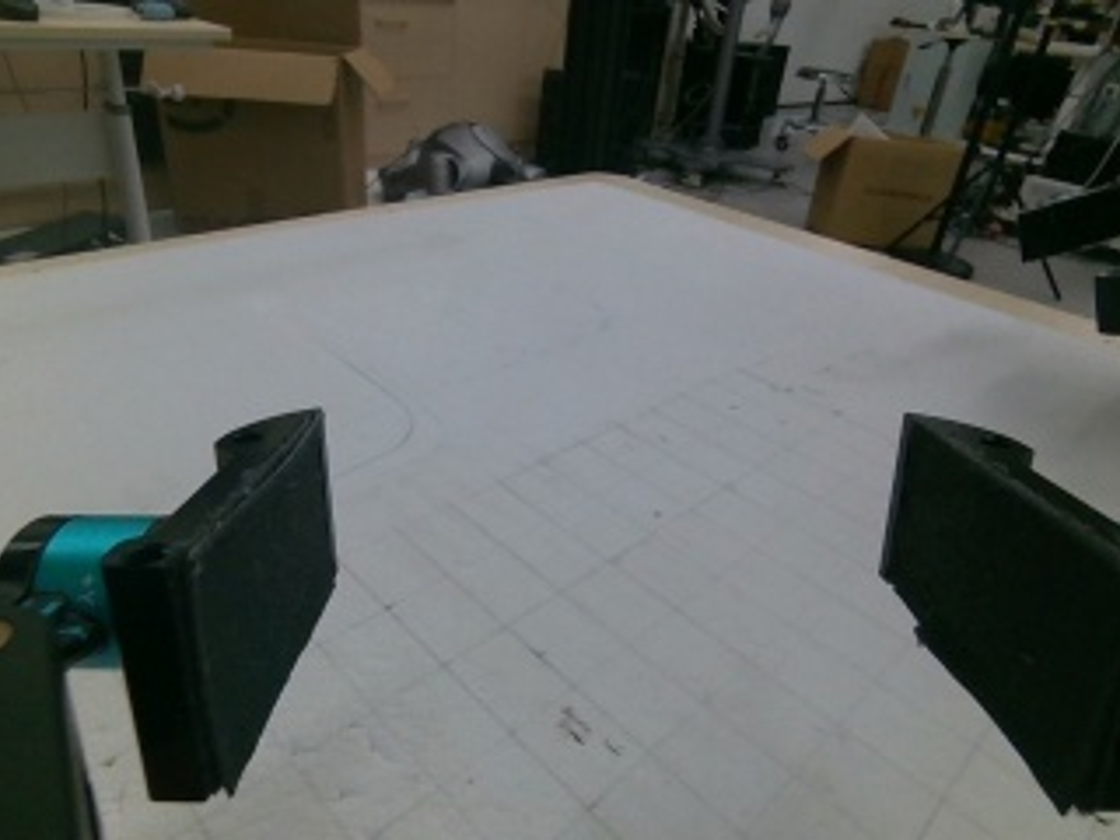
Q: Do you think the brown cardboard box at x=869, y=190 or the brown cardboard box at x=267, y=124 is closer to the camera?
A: The brown cardboard box at x=267, y=124 is closest.
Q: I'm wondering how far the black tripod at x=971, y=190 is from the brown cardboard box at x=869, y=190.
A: About 36.6 centimetres apart.
